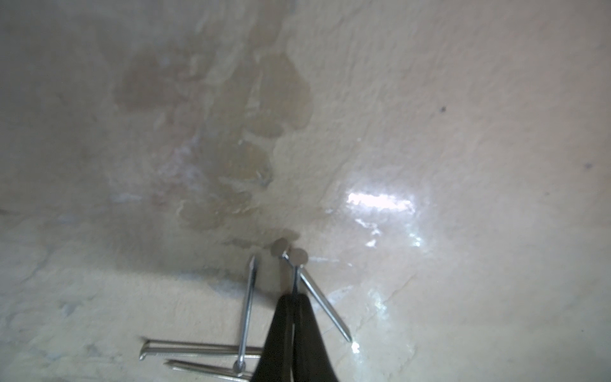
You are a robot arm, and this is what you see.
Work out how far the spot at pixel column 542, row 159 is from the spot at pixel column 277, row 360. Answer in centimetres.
9.7 centimetres.
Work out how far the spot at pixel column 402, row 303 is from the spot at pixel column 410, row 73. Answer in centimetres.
8.7 centimetres.
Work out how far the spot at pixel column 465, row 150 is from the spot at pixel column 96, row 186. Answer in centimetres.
10.9 centimetres.
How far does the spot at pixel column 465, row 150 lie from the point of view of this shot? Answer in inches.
2.5 inches.
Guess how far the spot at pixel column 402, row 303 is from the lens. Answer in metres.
0.094 metres.
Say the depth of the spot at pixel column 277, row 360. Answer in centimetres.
6.2 centimetres.
